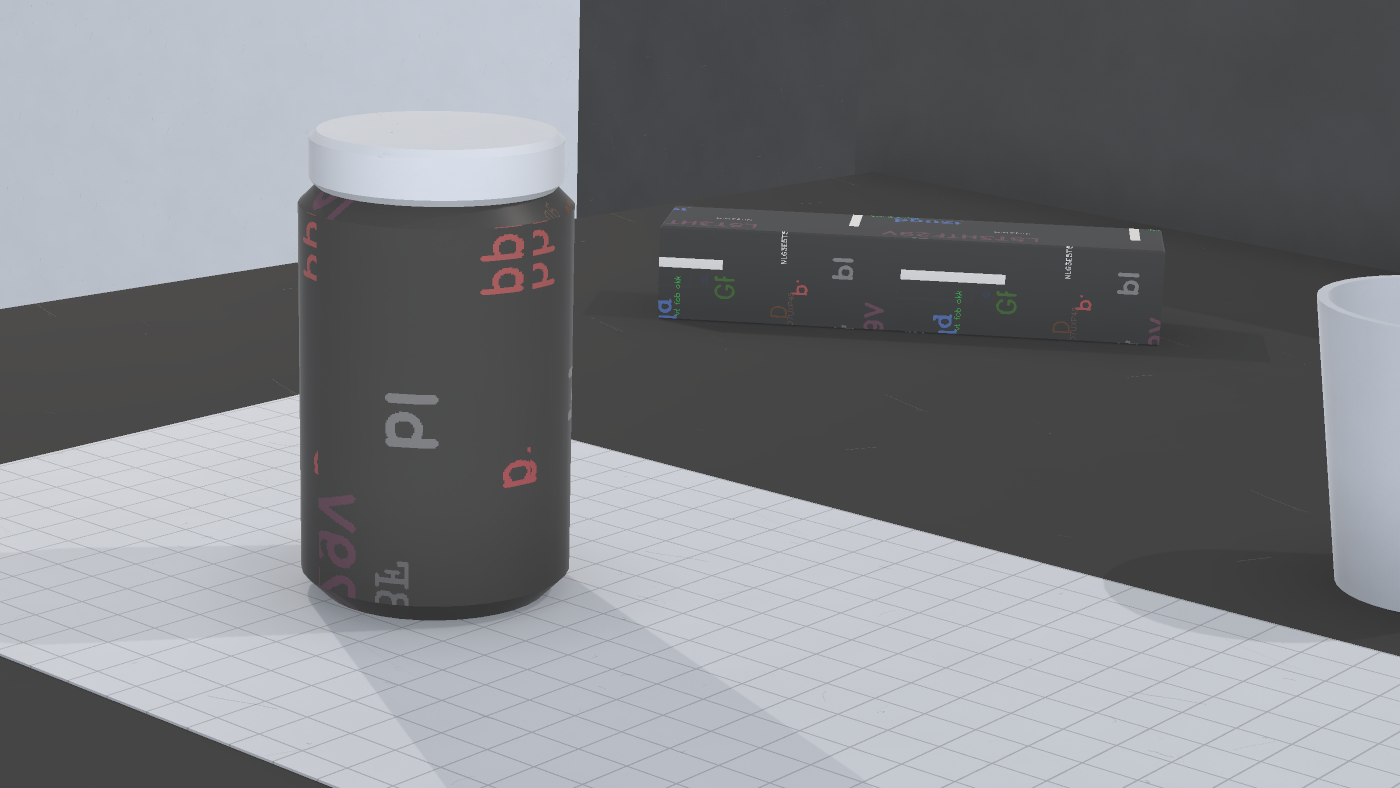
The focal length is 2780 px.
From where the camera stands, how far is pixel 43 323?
3.529 ft

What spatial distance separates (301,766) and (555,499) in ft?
0.443

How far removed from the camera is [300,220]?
0.744 meters

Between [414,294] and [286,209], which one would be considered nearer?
[414,294]

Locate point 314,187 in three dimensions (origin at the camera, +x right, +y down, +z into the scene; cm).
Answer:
(-10.4, -5.6, 74.8)

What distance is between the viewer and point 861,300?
1098 mm

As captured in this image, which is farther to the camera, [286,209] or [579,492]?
[286,209]

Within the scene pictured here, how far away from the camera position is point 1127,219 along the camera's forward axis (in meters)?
1.341

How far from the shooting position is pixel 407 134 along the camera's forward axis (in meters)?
0.741

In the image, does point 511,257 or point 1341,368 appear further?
point 1341,368

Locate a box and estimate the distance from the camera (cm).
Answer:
[912,275], 109.3 cm

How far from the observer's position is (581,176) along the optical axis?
8.225 feet

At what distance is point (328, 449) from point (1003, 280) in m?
0.412

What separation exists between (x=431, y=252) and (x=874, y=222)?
424 millimetres

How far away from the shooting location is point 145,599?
2.503 feet

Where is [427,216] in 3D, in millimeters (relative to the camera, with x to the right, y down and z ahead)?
(-71, -46, 721)

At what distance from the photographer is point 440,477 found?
73.6 centimetres

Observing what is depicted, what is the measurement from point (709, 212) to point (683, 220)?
0.069 feet
